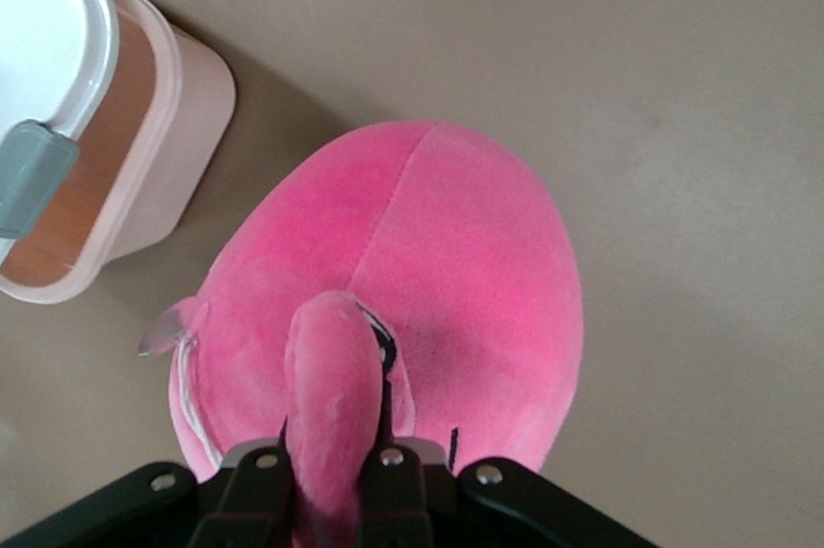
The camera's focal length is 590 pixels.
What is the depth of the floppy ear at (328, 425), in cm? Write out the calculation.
True span ≈ 1.9 cm
Edges: (286, 425), (377, 425)
Span in the image = 377 − 286 = 91 px
Depth = focal length × true span ÷ span in the image = 590 × 1.9 ÷ 91 = 12.3 cm
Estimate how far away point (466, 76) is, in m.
0.470
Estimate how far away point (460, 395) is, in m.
0.173
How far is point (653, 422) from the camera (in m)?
0.452
